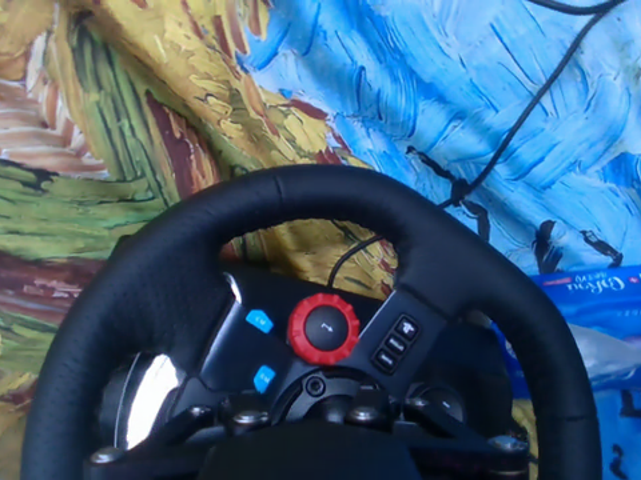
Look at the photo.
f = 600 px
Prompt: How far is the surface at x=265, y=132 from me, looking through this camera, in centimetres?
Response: 37.0 centimetres

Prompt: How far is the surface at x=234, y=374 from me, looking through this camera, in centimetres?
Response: 27.9 centimetres

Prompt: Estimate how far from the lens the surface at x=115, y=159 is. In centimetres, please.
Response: 37.4 centimetres

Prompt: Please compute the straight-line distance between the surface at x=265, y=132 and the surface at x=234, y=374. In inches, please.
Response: 6.2 inches

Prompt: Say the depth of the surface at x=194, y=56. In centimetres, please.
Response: 34.1 centimetres

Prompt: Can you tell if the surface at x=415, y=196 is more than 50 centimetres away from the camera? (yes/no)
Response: No

